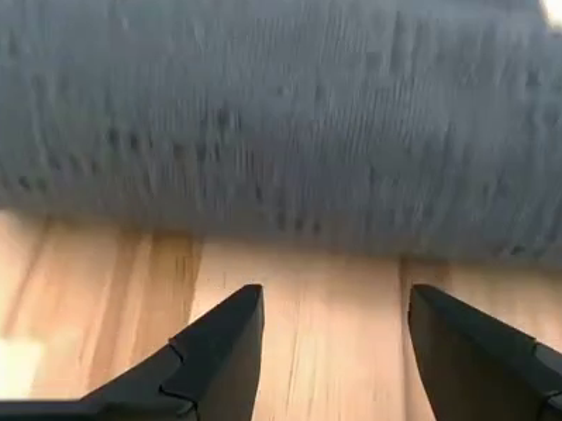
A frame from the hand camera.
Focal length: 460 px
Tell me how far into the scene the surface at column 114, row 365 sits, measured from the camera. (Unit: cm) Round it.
14 cm
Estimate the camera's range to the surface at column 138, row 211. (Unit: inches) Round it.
5 in
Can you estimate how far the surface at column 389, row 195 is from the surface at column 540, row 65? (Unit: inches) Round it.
2 in
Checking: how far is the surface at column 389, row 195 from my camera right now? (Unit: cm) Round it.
12 cm
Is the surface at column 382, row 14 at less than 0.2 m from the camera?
yes
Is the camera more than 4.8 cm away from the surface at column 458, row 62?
yes
